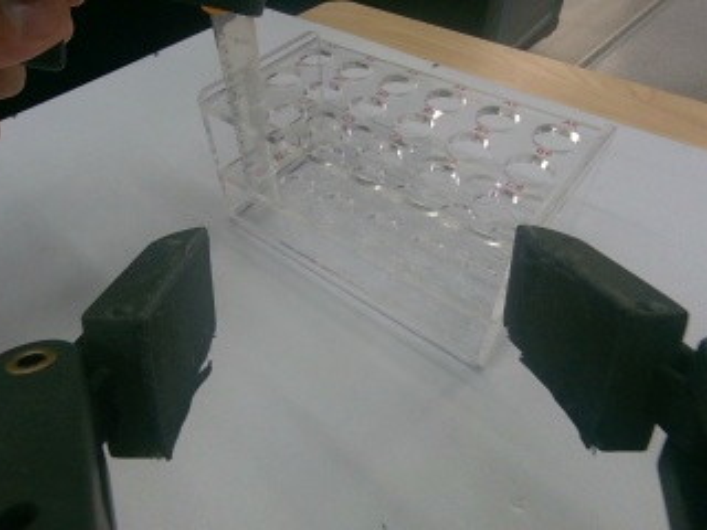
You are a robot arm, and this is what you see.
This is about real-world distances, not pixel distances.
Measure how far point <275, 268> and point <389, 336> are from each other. 2.7 inches.
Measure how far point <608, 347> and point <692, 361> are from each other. 0.4 inches.
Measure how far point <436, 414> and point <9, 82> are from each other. 7.8 inches.
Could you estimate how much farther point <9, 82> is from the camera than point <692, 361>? 3.5 inches.
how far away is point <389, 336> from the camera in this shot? 8.3 inches.
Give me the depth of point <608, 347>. 3.0 inches.
